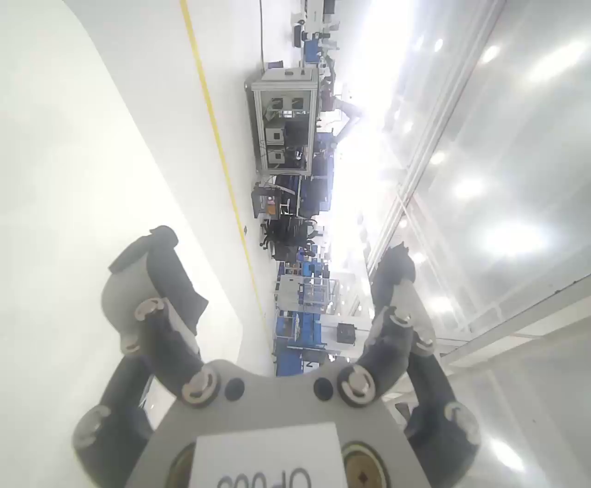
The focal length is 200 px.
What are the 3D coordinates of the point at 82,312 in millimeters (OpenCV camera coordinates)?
(-237, 82, 242)

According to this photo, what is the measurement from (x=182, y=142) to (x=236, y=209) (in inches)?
46.67

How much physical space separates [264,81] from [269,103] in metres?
0.247

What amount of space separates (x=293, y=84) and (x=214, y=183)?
167.9 cm

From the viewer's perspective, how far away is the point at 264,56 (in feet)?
10.793

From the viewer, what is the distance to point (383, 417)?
2.17 inches

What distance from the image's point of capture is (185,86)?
1491mm

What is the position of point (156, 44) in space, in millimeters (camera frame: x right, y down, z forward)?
(-746, -1159, 1205)

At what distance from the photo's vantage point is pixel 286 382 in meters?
0.061

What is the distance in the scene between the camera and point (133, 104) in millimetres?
1084

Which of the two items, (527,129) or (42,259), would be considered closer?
(42,259)

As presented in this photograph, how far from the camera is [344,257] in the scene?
6914 millimetres

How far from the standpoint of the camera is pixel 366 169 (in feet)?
19.261

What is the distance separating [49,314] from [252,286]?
3.564 m

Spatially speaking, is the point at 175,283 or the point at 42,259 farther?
the point at 42,259

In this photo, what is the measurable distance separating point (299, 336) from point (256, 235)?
3.926 meters

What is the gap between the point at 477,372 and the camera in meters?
4.523

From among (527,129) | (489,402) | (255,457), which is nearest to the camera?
(255,457)

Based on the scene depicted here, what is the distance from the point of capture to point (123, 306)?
0.265 feet

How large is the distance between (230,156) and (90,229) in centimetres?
234.0

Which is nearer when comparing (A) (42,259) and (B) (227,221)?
(A) (42,259)

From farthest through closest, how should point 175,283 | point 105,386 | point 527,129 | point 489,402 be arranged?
point 489,402 > point 527,129 > point 105,386 > point 175,283

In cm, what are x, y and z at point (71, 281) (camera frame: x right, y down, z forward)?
(-23.6, 4.3, 22.9)
